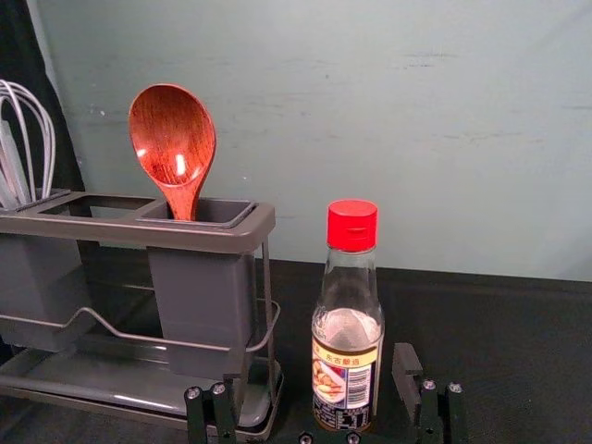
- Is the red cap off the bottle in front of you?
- No, it's on.
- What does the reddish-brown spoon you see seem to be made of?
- It seems to be made of polished wood.
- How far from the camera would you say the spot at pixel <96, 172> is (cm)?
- 87.3cm
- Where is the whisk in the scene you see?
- In the rack's left-hand holder
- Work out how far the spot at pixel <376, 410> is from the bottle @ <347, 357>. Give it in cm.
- 7.6cm
